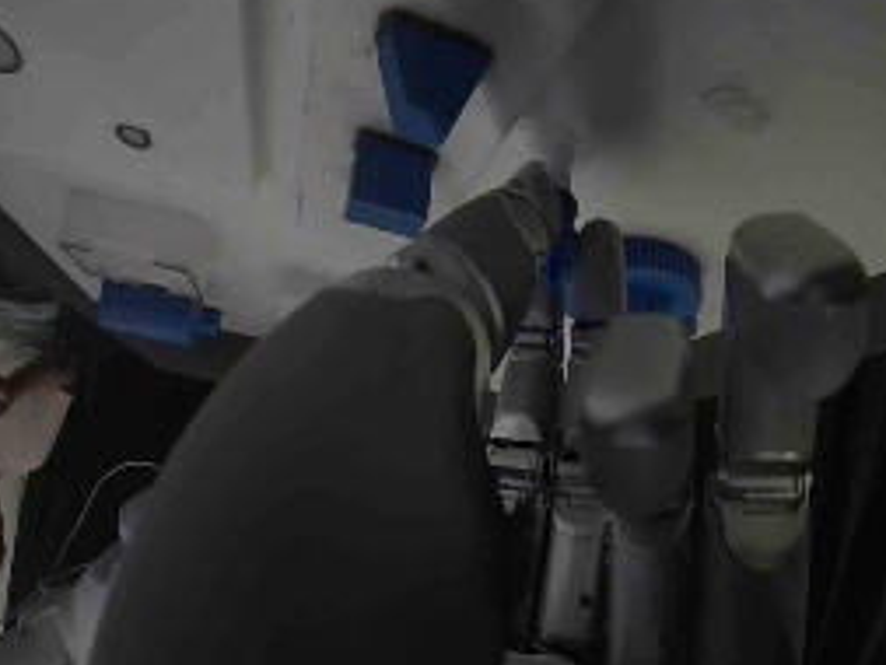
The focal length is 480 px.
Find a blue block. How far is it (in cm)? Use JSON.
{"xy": [432, 71], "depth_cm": 8.5}
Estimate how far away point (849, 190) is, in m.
0.112
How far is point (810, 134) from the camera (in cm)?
9.9
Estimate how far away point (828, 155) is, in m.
0.104
